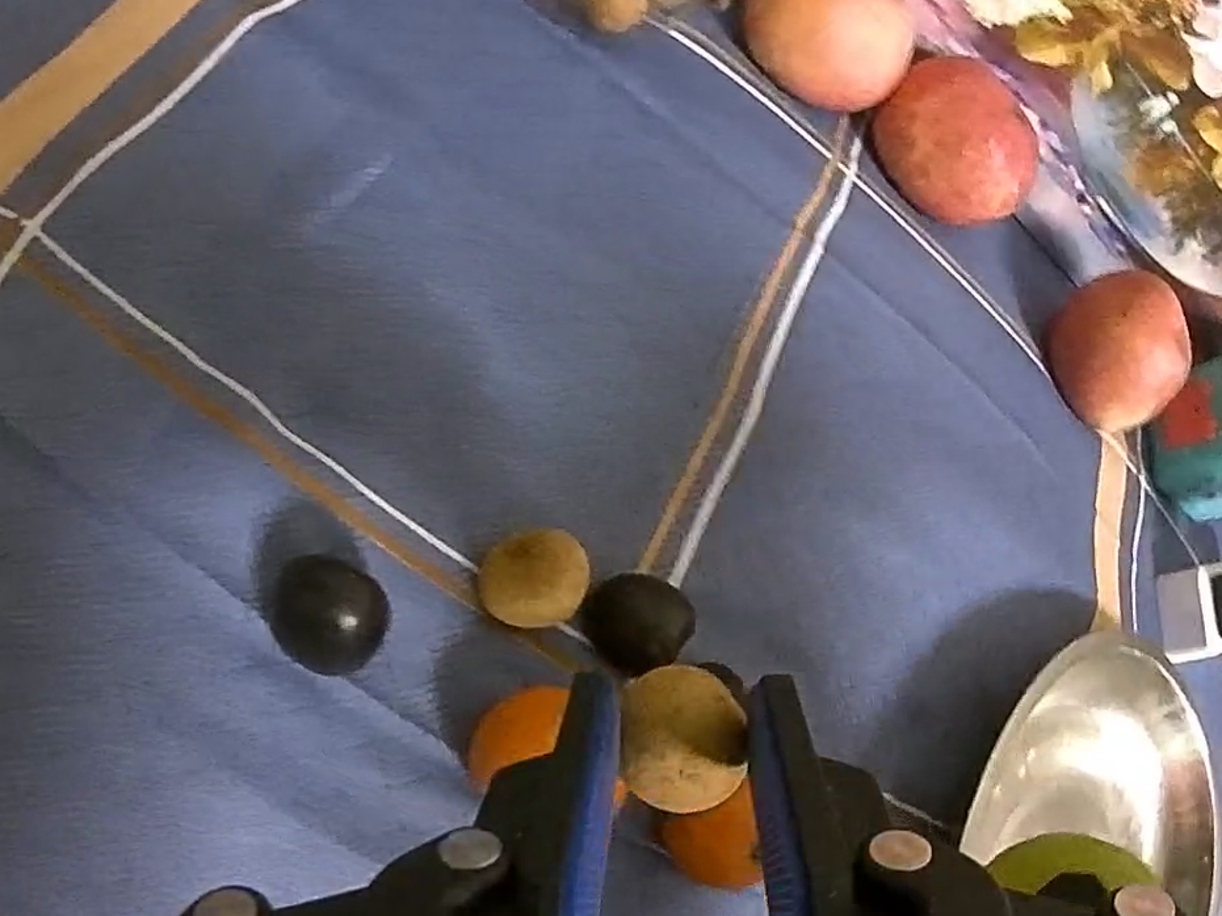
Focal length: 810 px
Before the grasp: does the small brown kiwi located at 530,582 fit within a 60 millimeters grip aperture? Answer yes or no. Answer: Yes
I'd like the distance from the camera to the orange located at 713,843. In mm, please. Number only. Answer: 182
